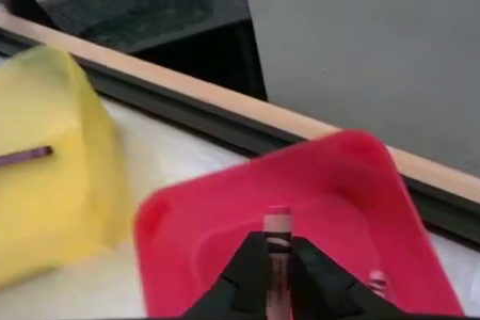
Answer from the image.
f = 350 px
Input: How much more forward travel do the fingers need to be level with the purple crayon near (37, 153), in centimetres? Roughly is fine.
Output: approx. 16 cm
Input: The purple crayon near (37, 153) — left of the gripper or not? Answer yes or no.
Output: yes
